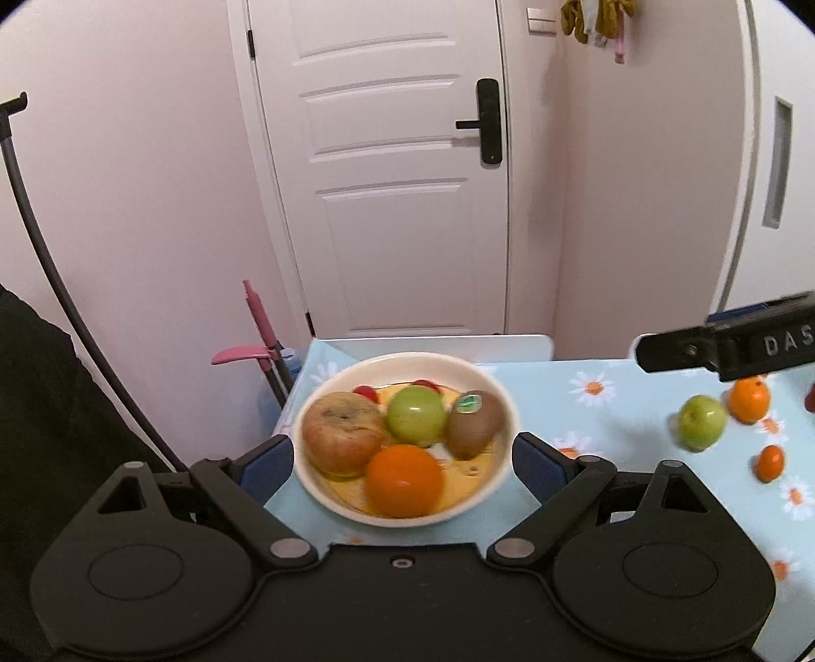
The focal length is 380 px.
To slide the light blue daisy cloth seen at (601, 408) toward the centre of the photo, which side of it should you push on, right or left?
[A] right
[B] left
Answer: A
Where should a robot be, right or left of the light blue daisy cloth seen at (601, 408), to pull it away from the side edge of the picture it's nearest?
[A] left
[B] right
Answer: A
